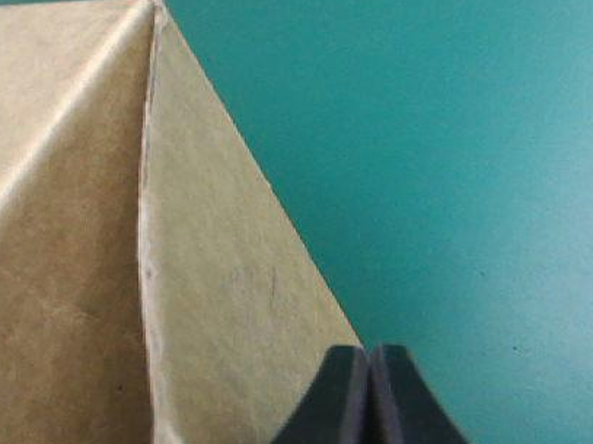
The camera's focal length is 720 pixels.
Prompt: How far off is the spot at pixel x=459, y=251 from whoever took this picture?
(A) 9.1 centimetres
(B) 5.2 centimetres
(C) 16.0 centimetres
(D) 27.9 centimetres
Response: (D)

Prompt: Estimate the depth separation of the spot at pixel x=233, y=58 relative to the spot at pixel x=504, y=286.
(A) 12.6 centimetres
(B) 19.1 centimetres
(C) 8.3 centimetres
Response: (C)

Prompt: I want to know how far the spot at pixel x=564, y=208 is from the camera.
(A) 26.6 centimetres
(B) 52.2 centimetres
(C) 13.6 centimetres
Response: (A)

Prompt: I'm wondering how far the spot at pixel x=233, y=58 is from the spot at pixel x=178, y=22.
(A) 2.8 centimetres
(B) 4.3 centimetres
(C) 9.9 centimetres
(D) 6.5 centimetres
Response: (B)

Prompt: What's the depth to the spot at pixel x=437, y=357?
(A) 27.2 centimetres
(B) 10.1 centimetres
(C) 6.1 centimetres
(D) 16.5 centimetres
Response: (A)

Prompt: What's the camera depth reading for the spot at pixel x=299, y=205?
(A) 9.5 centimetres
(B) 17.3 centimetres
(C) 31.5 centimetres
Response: (C)

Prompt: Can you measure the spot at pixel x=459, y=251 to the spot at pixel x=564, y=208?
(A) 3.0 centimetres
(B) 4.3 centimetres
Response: (B)

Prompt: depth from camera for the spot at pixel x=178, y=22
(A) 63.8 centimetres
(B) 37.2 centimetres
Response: (B)

